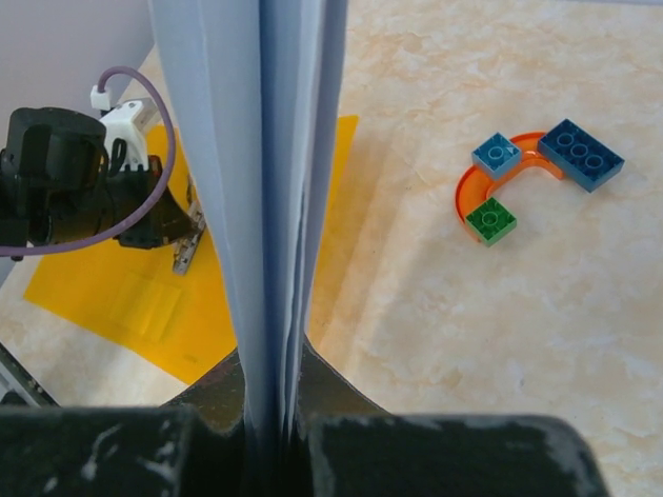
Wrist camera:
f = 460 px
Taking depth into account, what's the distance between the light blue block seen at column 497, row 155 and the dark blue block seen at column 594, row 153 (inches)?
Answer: 3.1 inches
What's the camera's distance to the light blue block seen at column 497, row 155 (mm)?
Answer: 437 millimetres
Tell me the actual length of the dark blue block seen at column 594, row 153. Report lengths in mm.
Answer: 68 millimetres
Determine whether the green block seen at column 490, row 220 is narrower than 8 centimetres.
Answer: Yes
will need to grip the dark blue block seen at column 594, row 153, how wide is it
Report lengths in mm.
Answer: 39 millimetres
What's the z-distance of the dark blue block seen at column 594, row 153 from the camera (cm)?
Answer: 40.3 centimetres
